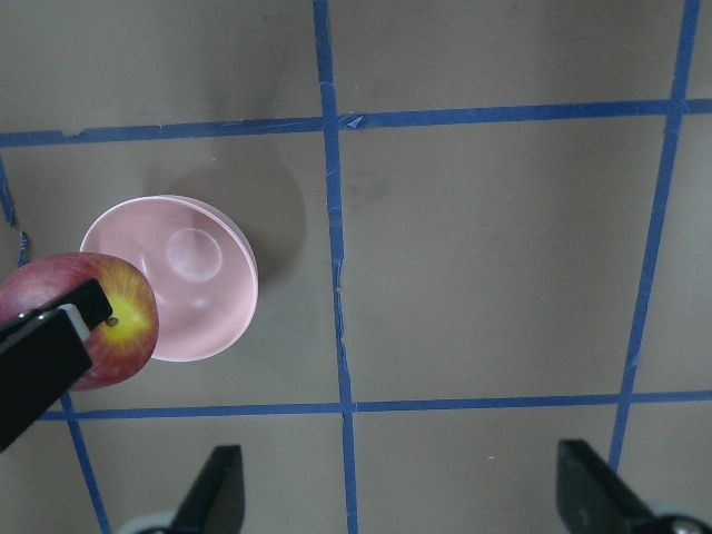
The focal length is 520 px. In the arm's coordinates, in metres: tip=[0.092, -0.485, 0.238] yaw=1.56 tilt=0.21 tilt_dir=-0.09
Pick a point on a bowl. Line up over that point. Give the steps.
Bowl: at (194, 255)
Spot straight below the gripper: (380, 247)
Gap right in the picture ≈ -0.143 m
Gap up in the picture ≈ -0.004 m
Picture right, in the arm's axes = (cos(yaw), sin(yaw)) = (cos(1.56), sin(1.56)) = (0.011, 1.000)
Picture up, in the arm's axes = (-sin(yaw), cos(yaw)) = (-1.000, 0.011)
Move = gap right × picture right + gap up × picture up = -0.143 × (0.011, 1.000) + (-0.004) × (-1.000, 0.011) = (0.002, -0.143) m
New position = tip + move = (0.092, -0.485) + (0.002, -0.143) = (0.094, -0.628) m
Length of the move = √(0.002² + (-0.143)²) = 0.143 m
Lined up before moving (within 0.02 m)? 0.143 ≥ 0.02, so no
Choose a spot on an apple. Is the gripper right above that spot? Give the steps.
Apple: at (119, 345)
Spot straight below the gripper: (380, 247)
Gap right in the picture ≈ -0.141 m
Gap up in the picture ≈ -0.014 m
Picture right, in the arm's axes = (cos(yaw), sin(yaw)) = (cos(1.56), sin(1.56)) = (0.011, 1.000)
Picture up, in the arm's axes = (-sin(yaw), cos(yaw)) = (-1.000, 0.011)
Move = gap right × picture right + gap up × picture up = -0.141 × (0.011, 1.000) + (-0.014) × (-1.000, 0.011) = (0.012, -0.141) m
New position = tip + move = (0.092, -0.485) + (0.012, -0.141) = (0.104, -0.626) m
Length of the move = √(0.012² + (-0.141)²) = 0.142 m
Lined up (within 0.02 m)? 0.142 ≥ 0.02, so no
